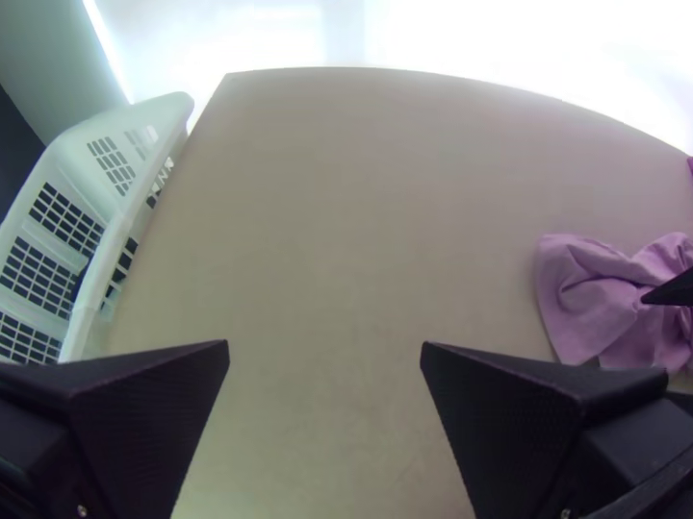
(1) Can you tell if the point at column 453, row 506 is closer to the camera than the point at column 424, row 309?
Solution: yes
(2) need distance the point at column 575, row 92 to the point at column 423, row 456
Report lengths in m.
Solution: The distance is about 0.746 m.
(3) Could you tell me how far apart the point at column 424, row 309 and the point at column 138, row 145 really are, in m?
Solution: Approximately 0.531 m.
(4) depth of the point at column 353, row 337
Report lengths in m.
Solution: Its depth is about 0.262 m.
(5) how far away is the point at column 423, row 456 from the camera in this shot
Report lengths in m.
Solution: I'd estimate 0.215 m.
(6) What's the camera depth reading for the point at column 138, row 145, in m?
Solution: About 0.472 m.
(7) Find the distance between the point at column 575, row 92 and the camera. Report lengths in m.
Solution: That's 0.528 m.
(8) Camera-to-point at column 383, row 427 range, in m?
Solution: Maybe 0.227 m.
